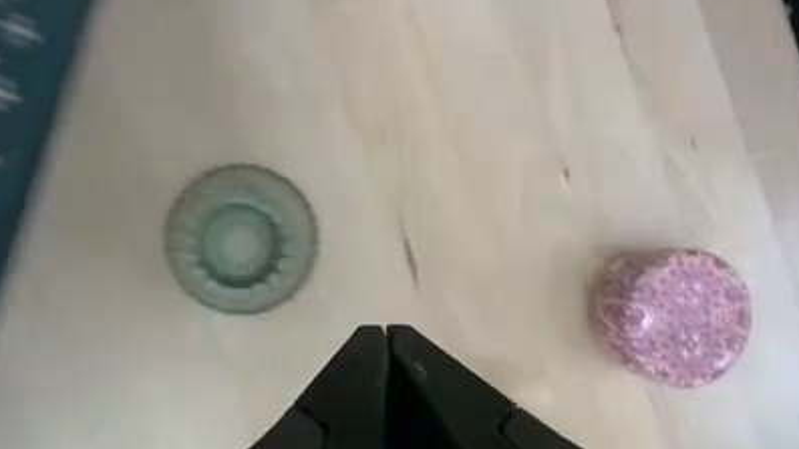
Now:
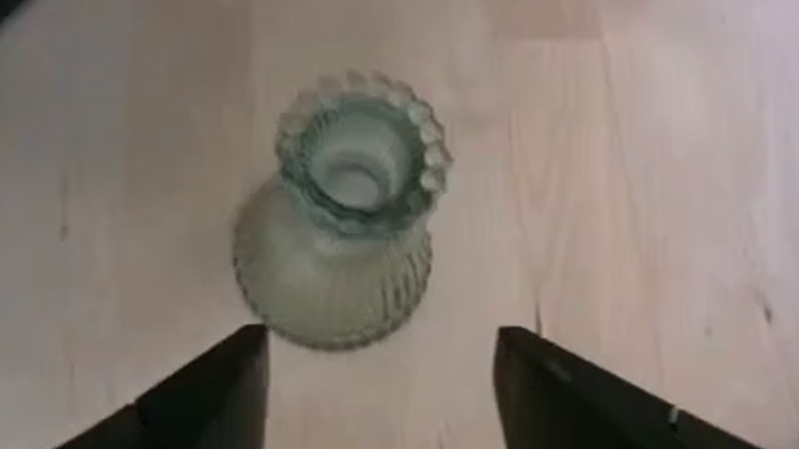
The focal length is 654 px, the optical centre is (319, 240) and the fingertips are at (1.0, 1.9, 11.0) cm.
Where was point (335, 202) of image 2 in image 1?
[228, 277]
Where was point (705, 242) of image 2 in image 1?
[513, 135]
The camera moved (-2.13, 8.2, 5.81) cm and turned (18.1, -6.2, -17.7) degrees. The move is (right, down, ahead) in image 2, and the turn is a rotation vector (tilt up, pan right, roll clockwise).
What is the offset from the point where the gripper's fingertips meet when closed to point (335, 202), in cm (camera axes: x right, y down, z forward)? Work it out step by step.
Same point in image 1: (228, 277)
Lens distortion: small
With the camera's turn undone = (228, 277) rotated by (-18.1, 6.2, 17.7) degrees = (255, 470)
Disparity in y = 470 - 202 = 268 px
Pixels from centre = 470 - 240 = 230 px
Depth = (focal length * move down - pixels from centre * move ahead) / disparity = (654 * 8.2 - 230 * 5.81) / 268 = (5362.8 - 1336.3) / 268 = 4026.5 / 268 = 15.0 cm
Right of the camera = (x - centre x) * depth / focal length = (335 - 319) * 15.0 / 654 = 0.4 cm
Down from the camera = (y - centre y) * depth / focal length = (202 - 240) * 15.0 / 654 = -0.9 cm
Offset = (right, down, depth) - fingertips = (0.4, -0.9, 15.0) - (1.0, 1.9, 11.0) = (-0.6, -2.8, 4.0) cm
Between the fingers? no
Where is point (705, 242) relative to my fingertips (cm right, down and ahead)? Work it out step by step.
Same point in image 1: (513, 135)
Lens distortion: small
With the camera's turn undone = (513, 135) rotated by (-18.1, 6.2, 17.7) degrees = (587, 420)
Disparity in y = 420 - 242 = 178 px
Pixels from centre = 420 - 240 = 180 px
Depth = (focal length * move down - pixels from centre * move ahead) / disparity = (654 * 8.2 - 180 * 5.81) / 178 = (5362.8 - 1045.8) / 178 = 4317 / 178 = 24.3 cm
Right of the camera = (x - centre x) * depth / focal length = (705 - 319) * 24.3 / 654 = 14.3 cm
Down from the camera = (y - centre y) * depth / focal length = (242 - 240) * 24.3 / 654 = 0.1 cm
Offset = (right, down, depth) - fingertips = (14.3, 0.1, 24.3) - (1.0, 1.9, 11.0) = (13.3, -1.8, 13.3) cm
Between the fingers? no
